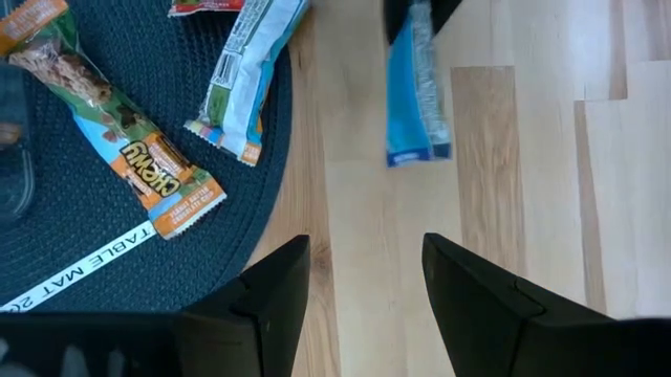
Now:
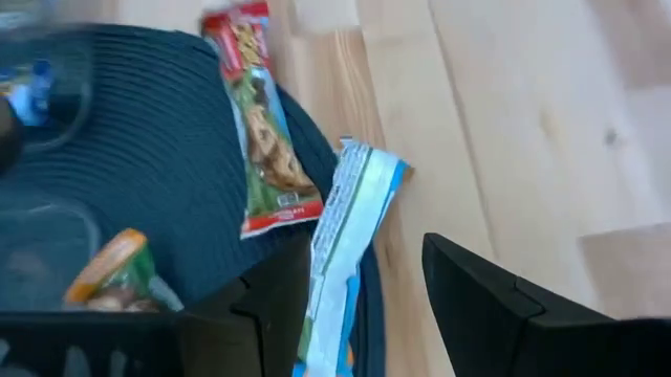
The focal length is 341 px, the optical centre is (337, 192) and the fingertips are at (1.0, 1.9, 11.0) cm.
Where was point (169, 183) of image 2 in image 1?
out of view
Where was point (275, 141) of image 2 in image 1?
out of view
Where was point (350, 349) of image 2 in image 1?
[260, 119]
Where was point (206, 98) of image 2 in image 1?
out of view
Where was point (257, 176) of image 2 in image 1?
out of view
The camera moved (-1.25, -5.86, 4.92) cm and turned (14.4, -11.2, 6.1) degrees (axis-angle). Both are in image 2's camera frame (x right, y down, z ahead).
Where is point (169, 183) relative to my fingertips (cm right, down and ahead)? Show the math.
In image 1: out of view, so can't triangulate
Depth ≈ 19.1 cm
Right of the camera = (x - centre x) × depth / focal length = (169 - 337) × 19.1 / 341 = -9.4 cm
Down from the camera = (y - centre y) × depth / focal length = (183 - 192) × 19.1 / 341 = -0.5 cm
Offset = (right, down, depth) - fingertips = (-9.4, -0.5, 19.1) - (1.0, 1.9, 11.0) = (-10.4, -2.4, 8.1) cm
Would closing now pinch that exact spot? no
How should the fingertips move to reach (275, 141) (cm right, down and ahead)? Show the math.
In image 1: out of view, so can't triangulate
Depth ≈ 17.0 cm
Right of the camera = (x - centre x) × depth / focal length = (275 - 337) × 17.0 / 341 = -3.1 cm
Down from the camera = (y - centre y) × depth / focal length = (141 - 192) × 17.0 / 341 = -2.5 cm
Offset = (right, down, depth) - fingertips = (-3.1, -2.5, 17.0) - (1.0, 1.9, 11.0) = (-4.1, -4.4, 6.0) cm
Would closing now pinch that exact spot? no
